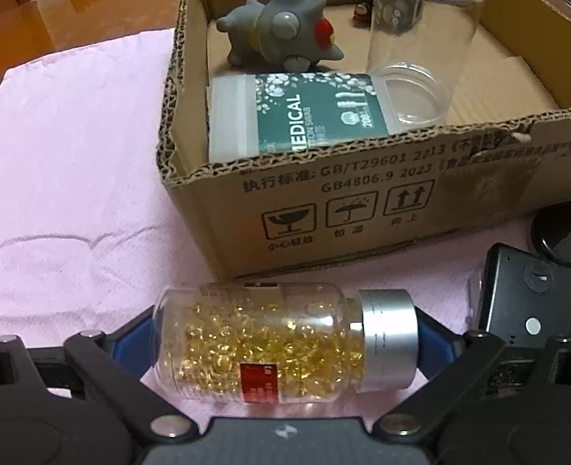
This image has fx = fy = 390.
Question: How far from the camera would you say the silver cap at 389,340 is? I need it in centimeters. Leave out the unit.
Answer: 11.5

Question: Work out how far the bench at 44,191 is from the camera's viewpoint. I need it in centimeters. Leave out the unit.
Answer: 21.4

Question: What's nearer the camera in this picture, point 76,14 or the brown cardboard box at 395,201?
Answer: brown cardboard box at 395,201

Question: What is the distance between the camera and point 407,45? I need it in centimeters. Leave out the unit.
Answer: 14.9

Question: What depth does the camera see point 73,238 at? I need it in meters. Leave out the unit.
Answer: 0.195

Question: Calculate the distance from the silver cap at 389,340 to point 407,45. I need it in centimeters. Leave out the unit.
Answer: 12.1

